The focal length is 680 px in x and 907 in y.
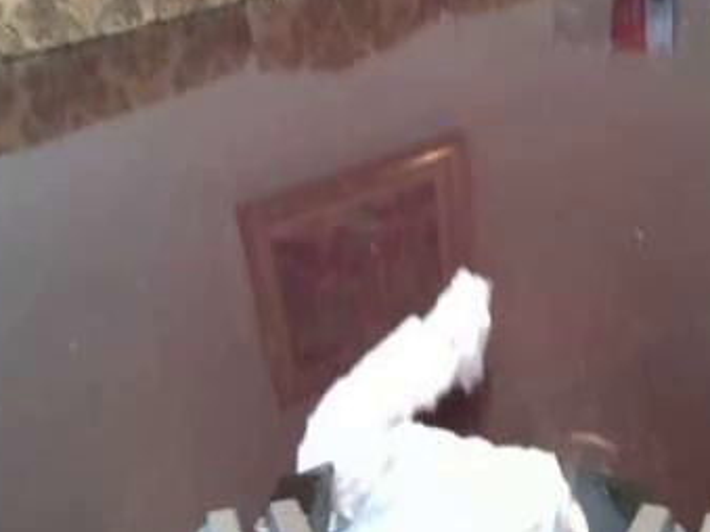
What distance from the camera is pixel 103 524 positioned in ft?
0.947

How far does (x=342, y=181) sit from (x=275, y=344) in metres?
0.130

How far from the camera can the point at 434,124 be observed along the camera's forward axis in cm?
48.8

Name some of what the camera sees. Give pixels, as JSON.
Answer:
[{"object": "crumpled white paper wad", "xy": [415, 436]}]

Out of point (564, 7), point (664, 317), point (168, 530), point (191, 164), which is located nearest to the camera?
point (168, 530)

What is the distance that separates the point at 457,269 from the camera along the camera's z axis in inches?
14.52

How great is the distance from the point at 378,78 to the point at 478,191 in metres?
0.168

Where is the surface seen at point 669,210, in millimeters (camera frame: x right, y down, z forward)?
(180, -24, 376)

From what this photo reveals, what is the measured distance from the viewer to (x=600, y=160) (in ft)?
1.388

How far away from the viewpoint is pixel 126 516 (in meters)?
0.290

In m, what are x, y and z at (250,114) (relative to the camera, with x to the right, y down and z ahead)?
(-0.082, -0.091, 0.549)

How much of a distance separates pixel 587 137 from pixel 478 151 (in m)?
0.073

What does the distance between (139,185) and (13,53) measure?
627 millimetres

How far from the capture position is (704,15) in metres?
0.551

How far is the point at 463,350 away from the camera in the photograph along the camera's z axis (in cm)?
29.4

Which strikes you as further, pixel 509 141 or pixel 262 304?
pixel 509 141

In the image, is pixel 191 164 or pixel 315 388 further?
pixel 191 164

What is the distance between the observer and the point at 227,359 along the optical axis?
34.9cm
